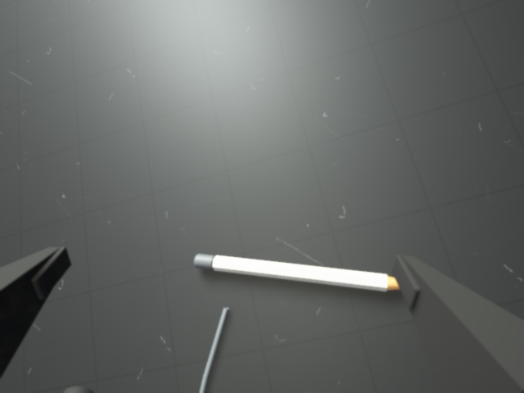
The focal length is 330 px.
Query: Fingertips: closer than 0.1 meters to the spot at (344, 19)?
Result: Nope
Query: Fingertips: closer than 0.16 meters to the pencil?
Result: Yep
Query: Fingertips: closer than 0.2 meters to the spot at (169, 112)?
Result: Yep
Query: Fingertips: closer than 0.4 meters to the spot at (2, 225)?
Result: Yep
